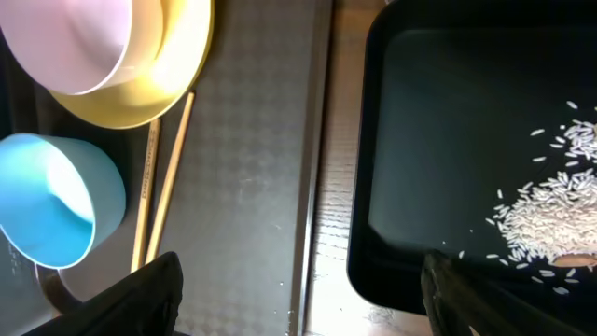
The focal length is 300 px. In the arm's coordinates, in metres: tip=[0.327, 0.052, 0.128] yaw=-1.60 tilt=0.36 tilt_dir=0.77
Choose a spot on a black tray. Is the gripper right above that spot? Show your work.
Black tray: at (479, 65)
Going straight down, the gripper lands at: (344, 180)
Error right in the image: about 0.082 m
Error up in the image: about 0.080 m
Image right, in the arm's axes = (cos(yaw), sin(yaw)) = (cos(-1.60), sin(-1.60)) = (-0.029, -1.000)
Image up, in the arm's axes = (-sin(yaw), cos(yaw)) = (1.000, -0.029)
Move = error right * image right + error up * image up = 0.082 * (-0.029, -1.000) + 0.080 * (1.000, -0.029) = (0.078, -0.084) m
Target = tip + move = (0.327, 0.052) + (0.078, -0.084) = (0.405, -0.032) m
Length of the move = sqrt(0.078^2 + (-0.084)^2) = 0.115 m
Lined up (within 0.02 m)? 0.115 >= 0.02, so no
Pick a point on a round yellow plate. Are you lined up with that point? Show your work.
Round yellow plate: at (121, 106)
Going straight down, the gripper lands at: (344, 180)
Error right in the image: about -0.192 m
Error up in the image: about 0.055 m
Image right, in the arm's axes = (cos(yaw), sin(yaw)) = (cos(-1.60), sin(-1.60)) = (-0.029, -1.000)
Image up, in the arm's axes = (-sin(yaw), cos(yaw)) = (1.000, -0.029)
Move = error right * image right + error up * image up = -0.192 * (-0.029, -1.000) + 0.055 * (1.000, -0.029) = (0.061, 0.190) m
Target = tip + move = (0.327, 0.052) + (0.061, 0.190) = (0.388, 0.242) m
Length of the move = sqrt(0.061^2 + 0.190^2) = 0.200 m
Lined up (within 0.02 m)? 0.200 >= 0.02, so no
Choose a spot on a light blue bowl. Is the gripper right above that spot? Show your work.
Light blue bowl: at (62, 202)
Going straight down, the gripper lands at: (344, 180)
Error right in the image: about -0.284 m
Error up in the image: about -0.039 m
Image right, in the arm's axes = (cos(yaw), sin(yaw)) = (cos(-1.60), sin(-1.60)) = (-0.029, -1.000)
Image up, in the arm's axes = (-sin(yaw), cos(yaw)) = (1.000, -0.029)
Move = error right * image right + error up * image up = -0.284 * (-0.029, -1.000) + (-0.039) * (1.000, -0.029) = (-0.031, 0.285) m
Target = tip + move = (0.327, 0.052) + (-0.031, 0.285) = (0.296, 0.337) m
Length of the move = sqrt((-0.031)^2 + 0.285^2) = 0.287 m
Lined up (within 0.02 m)? 0.287 >= 0.02, so no
